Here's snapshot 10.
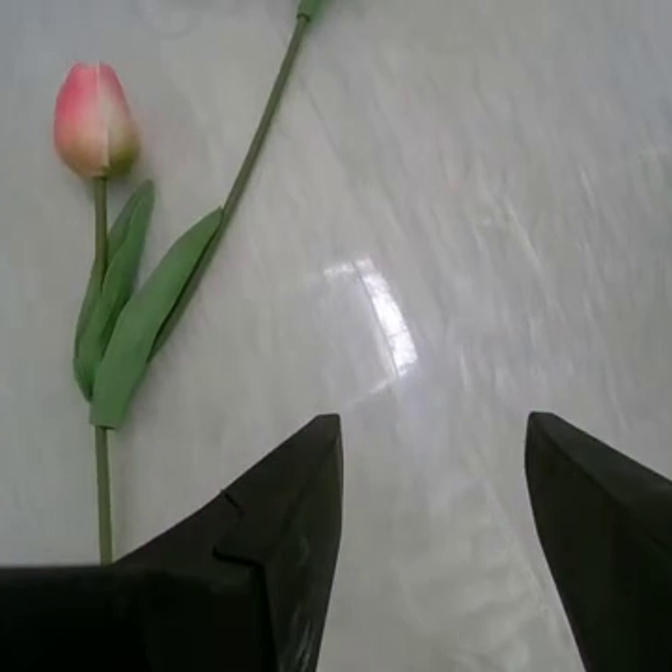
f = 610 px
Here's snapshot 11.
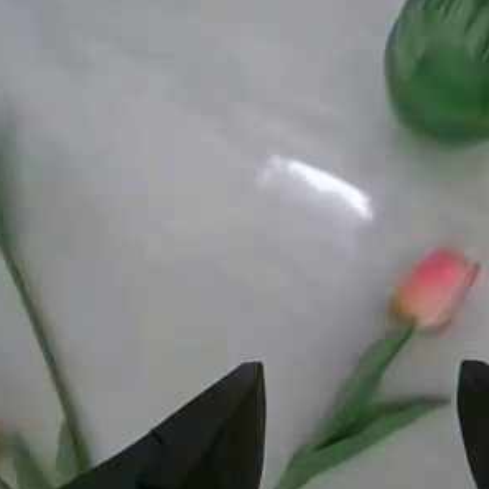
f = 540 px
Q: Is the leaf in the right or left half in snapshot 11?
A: right
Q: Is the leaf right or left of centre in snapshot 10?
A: left
